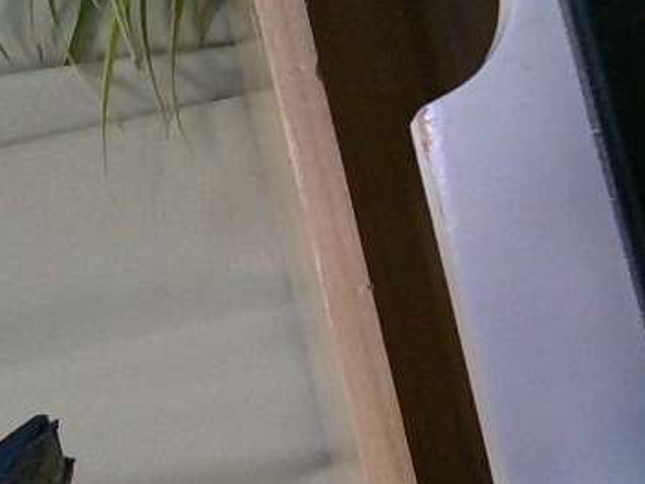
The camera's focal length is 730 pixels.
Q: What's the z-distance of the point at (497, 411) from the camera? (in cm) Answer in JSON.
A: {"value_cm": 10.0}
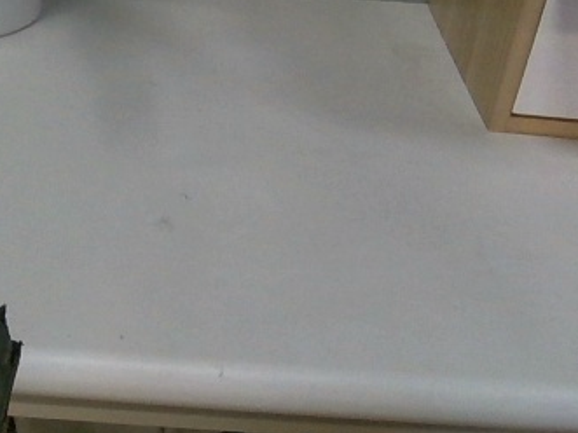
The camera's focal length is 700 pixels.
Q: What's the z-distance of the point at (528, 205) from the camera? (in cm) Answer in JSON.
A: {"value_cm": 41.2}
